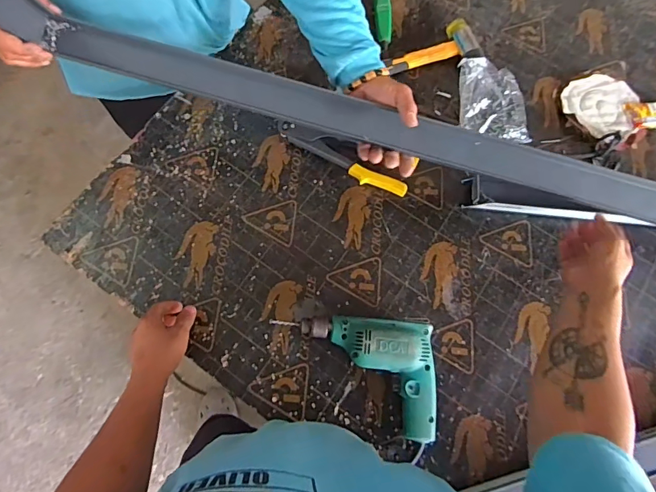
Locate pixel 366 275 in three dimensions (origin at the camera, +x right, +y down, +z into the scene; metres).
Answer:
(0.060, 0.046, 0.699)

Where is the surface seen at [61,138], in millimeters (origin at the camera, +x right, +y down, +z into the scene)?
(-1015, -409, 1592)

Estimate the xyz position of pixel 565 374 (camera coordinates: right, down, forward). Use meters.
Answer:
(0.256, 0.138, 0.491)

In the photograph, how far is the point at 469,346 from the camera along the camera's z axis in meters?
0.680

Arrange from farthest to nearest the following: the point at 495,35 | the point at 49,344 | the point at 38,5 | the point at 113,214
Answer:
the point at 49,344, the point at 495,35, the point at 113,214, the point at 38,5

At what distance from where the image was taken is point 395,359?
0.616 m

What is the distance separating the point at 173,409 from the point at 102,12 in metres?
1.141

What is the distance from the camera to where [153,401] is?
51.2 centimetres

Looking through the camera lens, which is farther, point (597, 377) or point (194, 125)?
point (194, 125)

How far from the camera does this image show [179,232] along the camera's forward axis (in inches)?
27.39

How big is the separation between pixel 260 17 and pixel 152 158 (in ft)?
1.166

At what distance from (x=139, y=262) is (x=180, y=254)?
2.48 inches

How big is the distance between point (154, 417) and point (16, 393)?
1.187 m

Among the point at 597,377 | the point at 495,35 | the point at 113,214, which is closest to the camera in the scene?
the point at 597,377

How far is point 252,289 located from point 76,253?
0.936 ft

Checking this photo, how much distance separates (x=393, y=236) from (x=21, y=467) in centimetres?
138.0

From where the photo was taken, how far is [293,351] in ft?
2.166

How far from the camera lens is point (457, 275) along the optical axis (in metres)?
0.710

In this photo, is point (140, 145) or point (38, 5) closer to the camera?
point (38, 5)

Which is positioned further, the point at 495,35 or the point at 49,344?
the point at 49,344

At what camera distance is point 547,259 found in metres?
0.725

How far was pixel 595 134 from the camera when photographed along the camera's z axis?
31.01 inches

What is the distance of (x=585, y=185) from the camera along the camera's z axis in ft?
2.191
